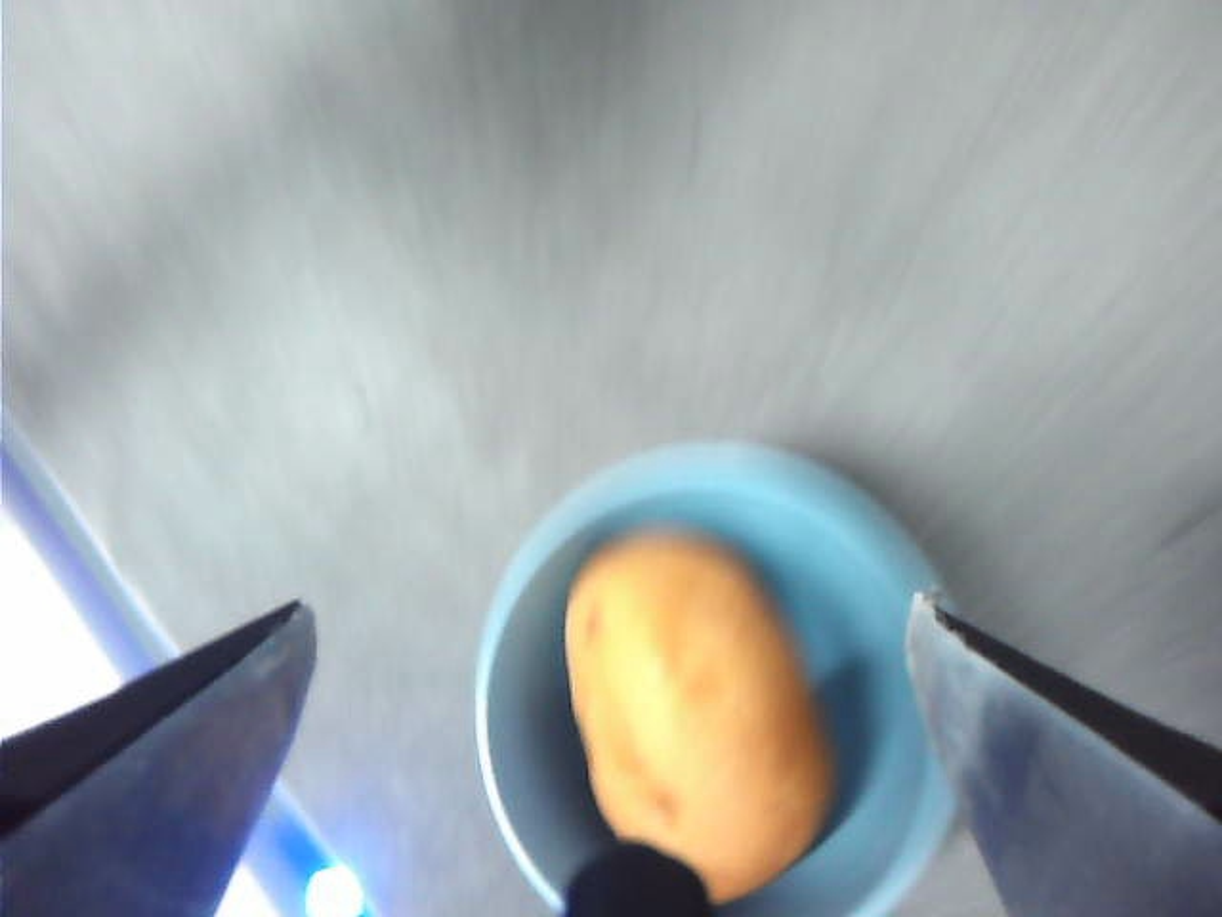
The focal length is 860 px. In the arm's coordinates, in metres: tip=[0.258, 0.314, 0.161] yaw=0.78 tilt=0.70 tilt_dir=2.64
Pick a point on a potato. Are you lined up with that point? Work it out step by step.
Potato: at (695, 717)
Where the gripper would land if lowered straight down: (702, 657)
Offset right in the image ≈ -0.003 m
Offset up in the image ≈ -0.014 m
Image right, in the arm's axes = (cos(yaw), sin(yaw)) = (cos(0.78), sin(0.78)) = (0.711, 0.703)
Image up, in the arm's axes = (-sin(yaw), cos(yaw)) = (-0.703, 0.711)
Move = offset right × image right + offset up × image up = -0.003 × (0.711, 0.703) + (-0.014) × (-0.703, 0.711) = (0.008, -0.012) m
New position = tip + move = (0.258, 0.314) + (0.008, -0.012) = (0.266, 0.302) m
Length of the move = √(0.008² + (-0.012)²) = 0.014 m
Lined up (within 0.02 m)? 0.014 < 0.02, so yes
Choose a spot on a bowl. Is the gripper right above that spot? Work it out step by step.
Bowl: at (527, 631)
Where the gripper would land if lowered straight down: (702, 657)
Offset right in the image ≈ -0.050 m
Offset up in the image ≈ 0.008 m
Image right, in the arm's axes = (cos(yaw), sin(yaw)) = (cos(0.78), sin(0.78)) = (0.711, 0.703)
Image up, in the arm's axes = (-sin(yaw), cos(yaw)) = (-0.703, 0.711)
Move = offset right × image right + offset up × image up = -0.050 × (0.711, 0.703) + 0.008 × (-0.703, 0.711) = (-0.041, -0.029) m
New position = tip + move = (0.258, 0.314) + (-0.041, -0.029) = (0.217, 0.285) m
Length of the move = √((-0.041)² + (-0.029)²) = 0.050 m
Lined up (within 0.02 m)? 0.050 ≥ 0.02, so no
